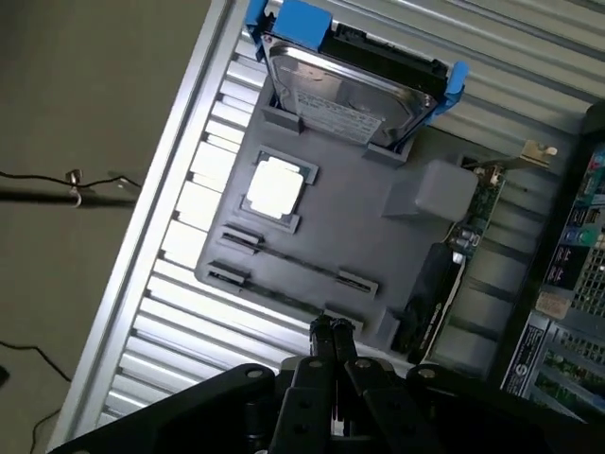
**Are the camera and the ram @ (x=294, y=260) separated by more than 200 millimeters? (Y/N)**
Y

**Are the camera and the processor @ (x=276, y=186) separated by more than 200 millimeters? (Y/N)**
Y

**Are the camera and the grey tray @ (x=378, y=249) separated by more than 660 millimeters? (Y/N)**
N

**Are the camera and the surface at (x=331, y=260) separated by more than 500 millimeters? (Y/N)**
N

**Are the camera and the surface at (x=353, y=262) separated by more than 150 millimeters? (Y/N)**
Y

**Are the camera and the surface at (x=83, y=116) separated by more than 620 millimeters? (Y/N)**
Y

